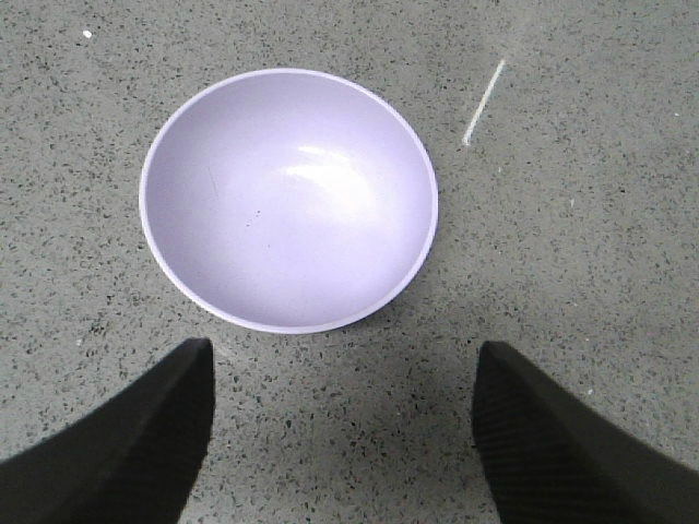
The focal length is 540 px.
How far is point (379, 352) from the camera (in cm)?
28.1
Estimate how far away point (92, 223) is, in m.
0.290
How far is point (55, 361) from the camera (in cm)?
26.1
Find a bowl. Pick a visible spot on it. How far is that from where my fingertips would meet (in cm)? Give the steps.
Where the fingertips would meet: at (349, 380), depth: about 12.0 cm
Bowl: at (287, 197), depth: about 29.5 cm
Ahead = object depth - fingertip depth = 29.5 - 12.0 = 17.5 cm
Right of the fingertips: about -3.3 cm
Down from the fingertips: about -5.6 cm
Total distance = sqrt(ahead^2 + right^2 + down^2) = sqrt(17.5^2 + (-3.3)^2 + (-5.6)^2) = 18.7 cm
